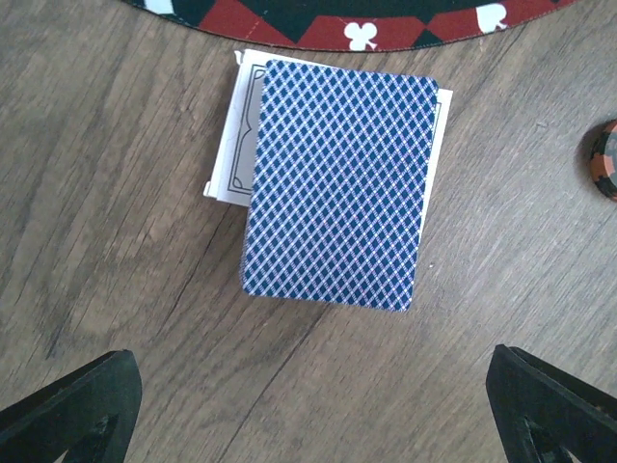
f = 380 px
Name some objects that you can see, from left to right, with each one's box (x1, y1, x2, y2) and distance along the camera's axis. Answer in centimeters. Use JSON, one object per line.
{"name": "round casino mat", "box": [125, 0, 577, 51], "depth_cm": 17.1}
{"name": "white playing card box", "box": [203, 49, 452, 226], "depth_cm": 15.8}
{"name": "blue patterned playing card", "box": [241, 61, 438, 311], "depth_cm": 13.8}

